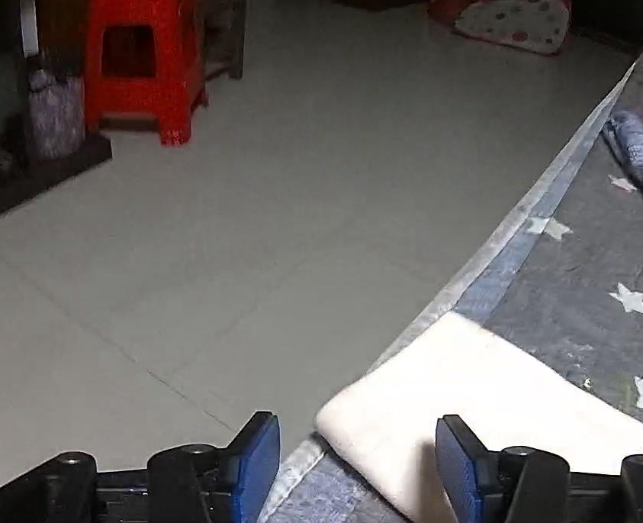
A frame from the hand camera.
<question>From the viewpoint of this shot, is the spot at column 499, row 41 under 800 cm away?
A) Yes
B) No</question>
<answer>A)</answer>
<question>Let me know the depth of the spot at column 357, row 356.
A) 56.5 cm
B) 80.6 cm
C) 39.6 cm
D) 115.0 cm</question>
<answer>D)</answer>
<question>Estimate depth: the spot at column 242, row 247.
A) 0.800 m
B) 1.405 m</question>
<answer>B)</answer>
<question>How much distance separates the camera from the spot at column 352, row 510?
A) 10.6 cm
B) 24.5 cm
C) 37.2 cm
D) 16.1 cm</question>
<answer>D)</answer>
